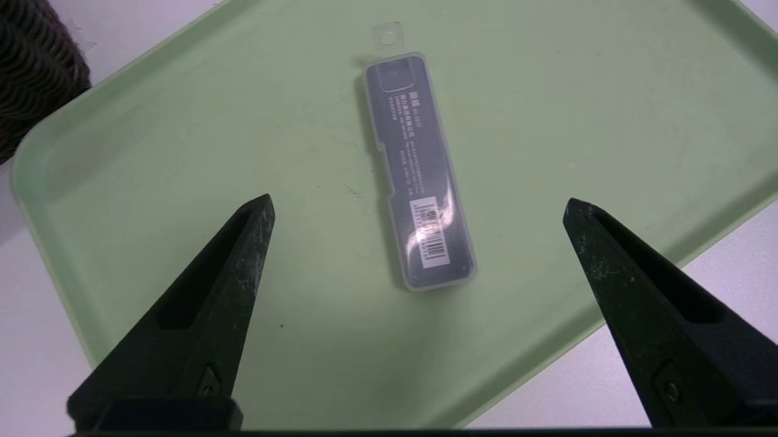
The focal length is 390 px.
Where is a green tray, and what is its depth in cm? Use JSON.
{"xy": [244, 122], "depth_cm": 23.0}
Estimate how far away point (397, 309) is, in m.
0.20
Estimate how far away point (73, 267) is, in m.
0.22
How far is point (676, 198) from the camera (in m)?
0.20
